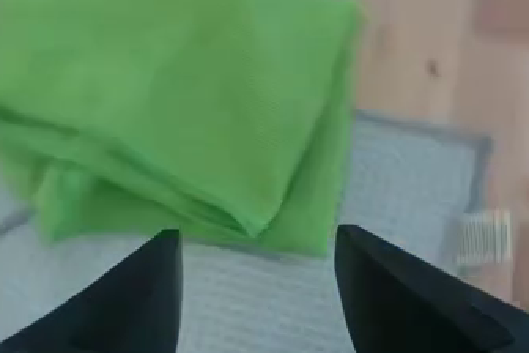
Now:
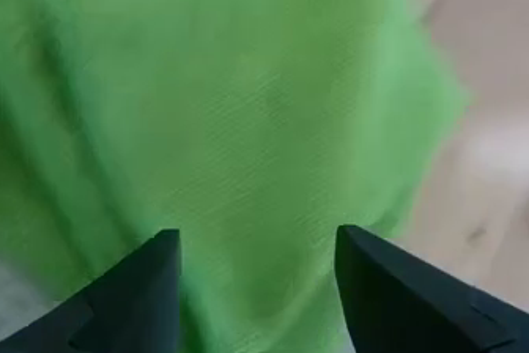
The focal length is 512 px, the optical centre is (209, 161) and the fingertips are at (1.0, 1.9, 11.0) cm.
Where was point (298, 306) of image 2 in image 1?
[285, 180]
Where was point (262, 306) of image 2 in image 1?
[265, 191]
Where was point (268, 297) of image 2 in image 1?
[267, 185]
